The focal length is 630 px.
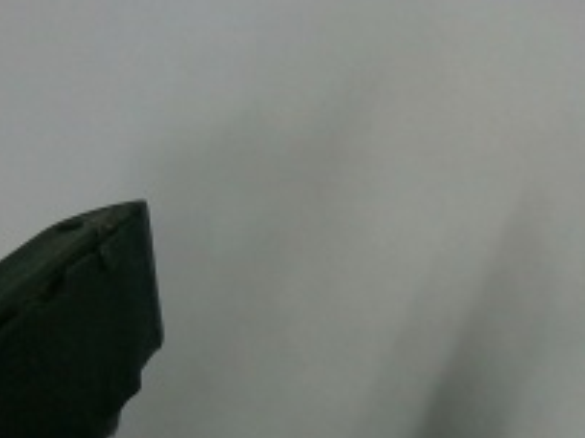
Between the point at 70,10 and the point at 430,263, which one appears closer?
the point at 430,263

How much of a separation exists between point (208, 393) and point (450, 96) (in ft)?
0.372

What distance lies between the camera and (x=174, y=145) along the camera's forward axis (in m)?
0.196

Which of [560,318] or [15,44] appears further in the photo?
[15,44]

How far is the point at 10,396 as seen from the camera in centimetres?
6.8

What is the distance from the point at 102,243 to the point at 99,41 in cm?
14.9

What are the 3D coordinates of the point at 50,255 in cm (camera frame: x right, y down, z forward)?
(-2.8, 0.4, 7.9)

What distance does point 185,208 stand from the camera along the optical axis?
0.616 ft

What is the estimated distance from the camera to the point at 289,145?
0.193 metres

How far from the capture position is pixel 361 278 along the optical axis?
175mm

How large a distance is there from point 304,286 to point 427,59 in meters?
0.086

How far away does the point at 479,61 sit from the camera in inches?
7.83

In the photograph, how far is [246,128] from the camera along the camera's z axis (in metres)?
0.196

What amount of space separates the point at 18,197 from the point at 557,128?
16.2 centimetres

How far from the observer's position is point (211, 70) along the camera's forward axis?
20.5 cm

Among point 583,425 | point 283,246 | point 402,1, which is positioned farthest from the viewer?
point 402,1

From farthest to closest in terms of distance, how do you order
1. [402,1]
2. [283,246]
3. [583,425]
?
1. [402,1]
2. [283,246]
3. [583,425]

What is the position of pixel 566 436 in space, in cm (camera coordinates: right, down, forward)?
(7.1, 5.7, 15.4)

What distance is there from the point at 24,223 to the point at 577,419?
0.161 meters

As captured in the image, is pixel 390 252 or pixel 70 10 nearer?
pixel 390 252

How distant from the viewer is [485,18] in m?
0.205

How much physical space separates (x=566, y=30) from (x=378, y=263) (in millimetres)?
107

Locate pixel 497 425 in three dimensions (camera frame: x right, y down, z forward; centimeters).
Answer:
(5.3, 5.4, 15.7)
